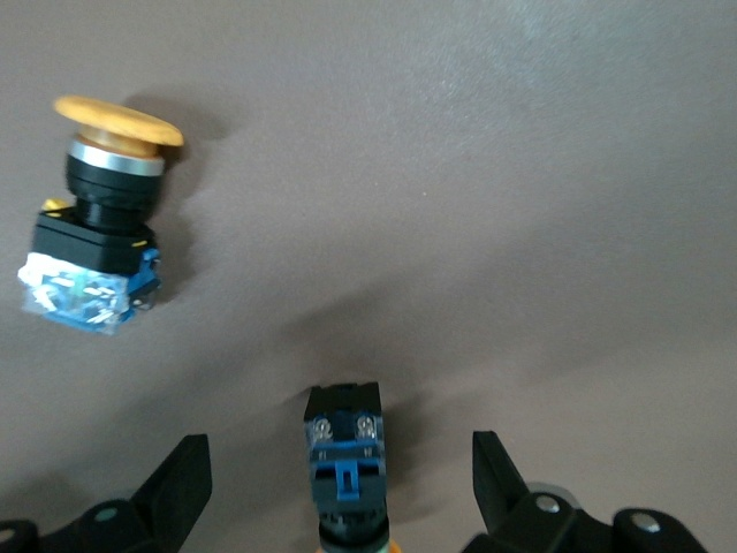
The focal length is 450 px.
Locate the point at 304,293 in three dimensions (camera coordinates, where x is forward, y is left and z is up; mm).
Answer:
(186, 28, -6)

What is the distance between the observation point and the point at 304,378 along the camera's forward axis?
19.4 cm

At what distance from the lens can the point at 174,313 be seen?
0.613 feet

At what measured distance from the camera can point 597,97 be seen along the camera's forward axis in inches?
6.70

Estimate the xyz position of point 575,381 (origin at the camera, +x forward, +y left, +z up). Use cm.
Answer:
(19.6, -9.0, -4.6)

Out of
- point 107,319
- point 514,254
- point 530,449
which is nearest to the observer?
point 107,319

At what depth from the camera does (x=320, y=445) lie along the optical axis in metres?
0.163

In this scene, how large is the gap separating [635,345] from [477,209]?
0.093 metres

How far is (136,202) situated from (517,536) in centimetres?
15.1

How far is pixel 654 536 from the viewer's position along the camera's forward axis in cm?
9.0

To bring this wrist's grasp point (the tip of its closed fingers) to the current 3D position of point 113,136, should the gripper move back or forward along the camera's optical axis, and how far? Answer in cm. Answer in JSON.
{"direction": "back", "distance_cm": 2.1}

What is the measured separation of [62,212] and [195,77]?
6.8 centimetres

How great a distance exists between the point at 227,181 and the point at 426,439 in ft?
0.461

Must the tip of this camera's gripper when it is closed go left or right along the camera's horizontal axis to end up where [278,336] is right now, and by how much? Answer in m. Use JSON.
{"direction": "left", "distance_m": 0.029}

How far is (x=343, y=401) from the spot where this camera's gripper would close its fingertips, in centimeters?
1.6

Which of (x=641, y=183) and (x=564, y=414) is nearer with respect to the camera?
(x=641, y=183)

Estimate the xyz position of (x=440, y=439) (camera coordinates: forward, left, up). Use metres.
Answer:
(0.202, -0.031, -0.073)

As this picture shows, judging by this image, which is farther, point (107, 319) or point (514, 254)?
point (514, 254)

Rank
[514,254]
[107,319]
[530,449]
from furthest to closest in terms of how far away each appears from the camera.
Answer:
[530,449] > [514,254] > [107,319]

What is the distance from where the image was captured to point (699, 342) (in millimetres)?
193

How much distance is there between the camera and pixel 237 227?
17.9 centimetres

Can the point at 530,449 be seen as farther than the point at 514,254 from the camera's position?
Yes

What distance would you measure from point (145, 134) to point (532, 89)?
0.457ft

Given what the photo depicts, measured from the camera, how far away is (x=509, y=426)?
20.1cm

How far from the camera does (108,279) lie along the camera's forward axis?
155 millimetres

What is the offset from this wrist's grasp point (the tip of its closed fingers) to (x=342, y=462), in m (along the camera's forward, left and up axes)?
(-0.001, 0.000, -0.008)

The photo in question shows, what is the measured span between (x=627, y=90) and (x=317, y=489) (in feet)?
0.629
